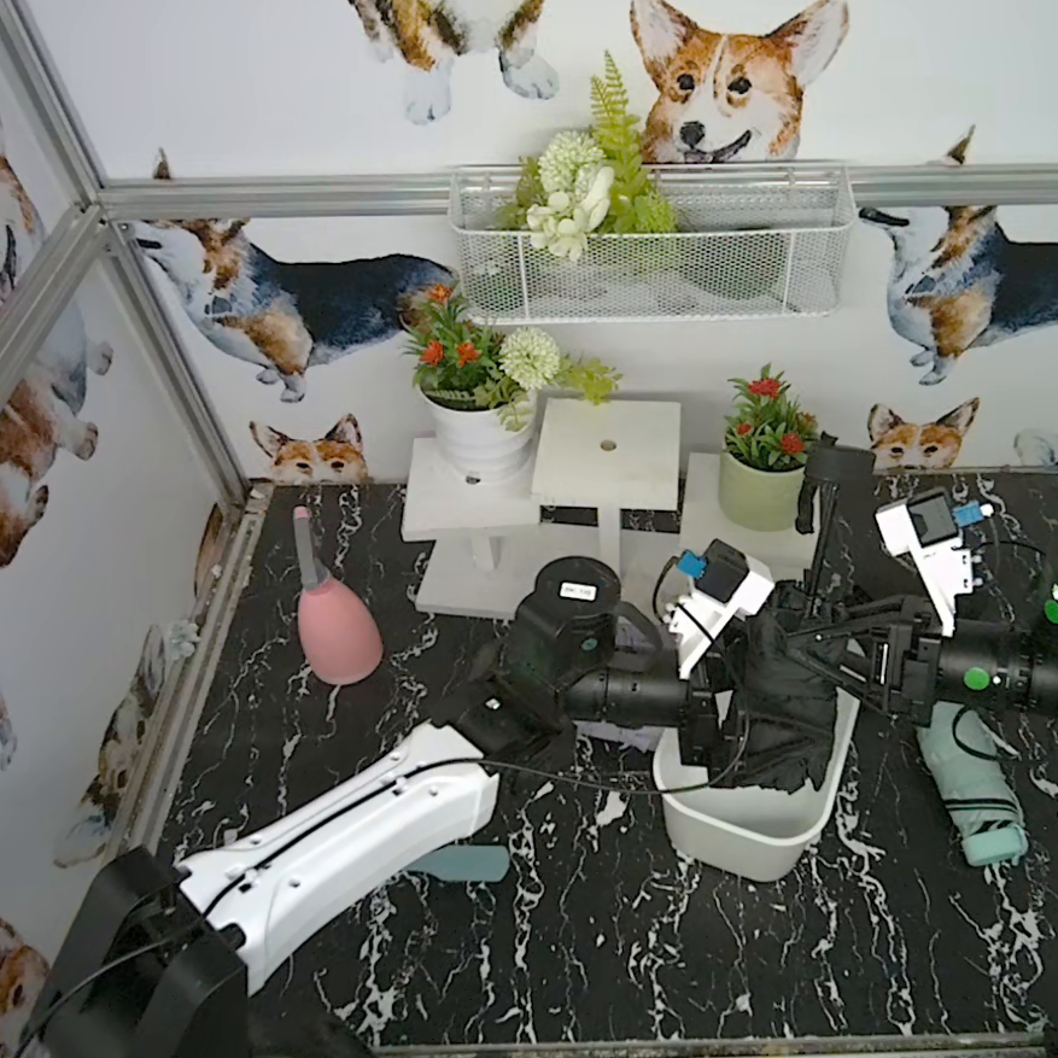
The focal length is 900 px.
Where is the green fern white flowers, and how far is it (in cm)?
(577, 188), 80.7 cm
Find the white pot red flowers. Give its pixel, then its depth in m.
(477, 396), 0.905 m
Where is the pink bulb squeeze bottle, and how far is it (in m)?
(342, 642), 0.998 m
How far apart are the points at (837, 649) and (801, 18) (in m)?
0.612
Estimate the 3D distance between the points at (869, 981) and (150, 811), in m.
0.757
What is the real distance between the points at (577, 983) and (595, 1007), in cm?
2.6
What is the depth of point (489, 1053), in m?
0.801
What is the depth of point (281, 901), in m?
0.452
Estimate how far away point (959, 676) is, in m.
0.583
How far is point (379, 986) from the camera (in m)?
0.830
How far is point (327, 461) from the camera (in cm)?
125.7
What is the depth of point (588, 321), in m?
0.934
